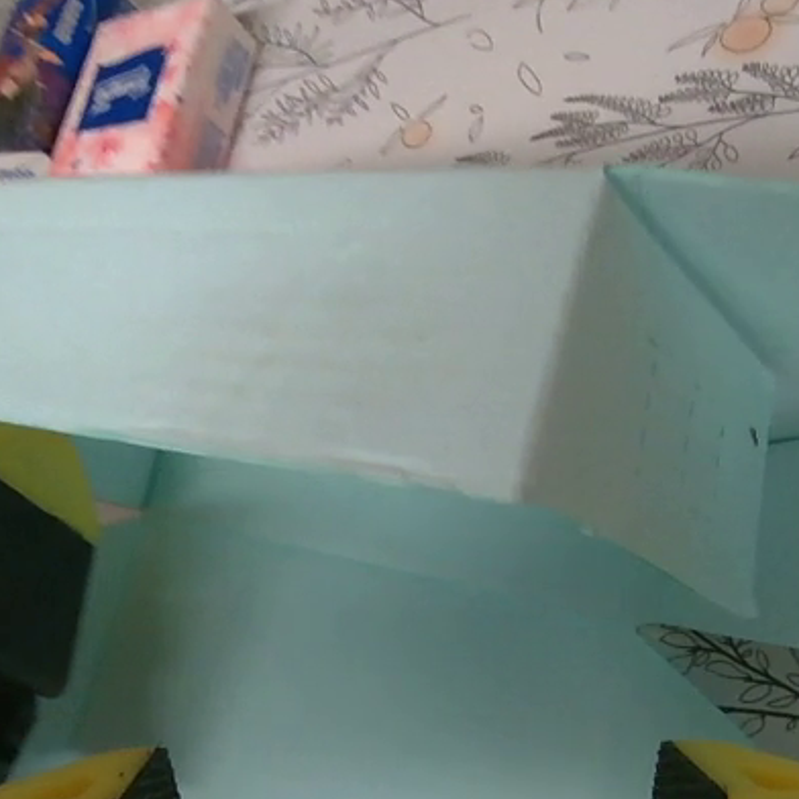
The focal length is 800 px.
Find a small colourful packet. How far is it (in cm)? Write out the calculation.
Position in the image: (168, 70)
Opposite edges: (78, 85), (247, 85)
Span in pixels = 247 - 78 = 169 px
Physical span ~ 5.6 cm
Distance from the camera = focal length * physical span / span in pixels = 800 * 5.6 / 169 = 26.5 cm
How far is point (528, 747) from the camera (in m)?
0.170
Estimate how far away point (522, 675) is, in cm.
17.5
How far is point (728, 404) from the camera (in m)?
0.106
